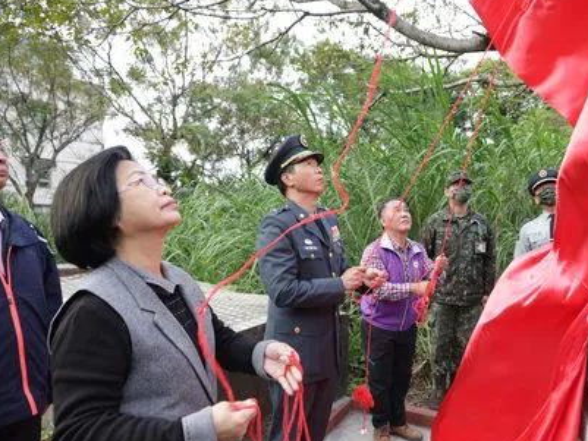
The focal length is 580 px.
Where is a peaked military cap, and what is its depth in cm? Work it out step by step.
Pixel: (289, 157)
Opposite edges: (264, 175), (307, 145)
Size in pixels = sqrt((307 - 264)**2 + (175 - 145)**2) = 52 px
True size ~ 22.7 cm
Distance from the camera = focal length * true size / size in pixels = 580 * 22.7 / 52 = 253.2 cm
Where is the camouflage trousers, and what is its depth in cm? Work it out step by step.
Pixel: (450, 340)
Opposite edges: (437, 394), (459, 306)
Size in pixels = sqrt((459 - 437)**2 + (394 - 306)**2) = 91 px
True size ~ 55.0 cm
Distance from the camera = focal length * true size / size in pixels = 580 * 55.0 / 91 = 350.5 cm
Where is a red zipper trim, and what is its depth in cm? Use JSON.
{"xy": [12, 311], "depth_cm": 199.8}
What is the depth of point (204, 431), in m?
1.379
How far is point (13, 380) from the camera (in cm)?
196.2
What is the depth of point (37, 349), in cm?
205.9
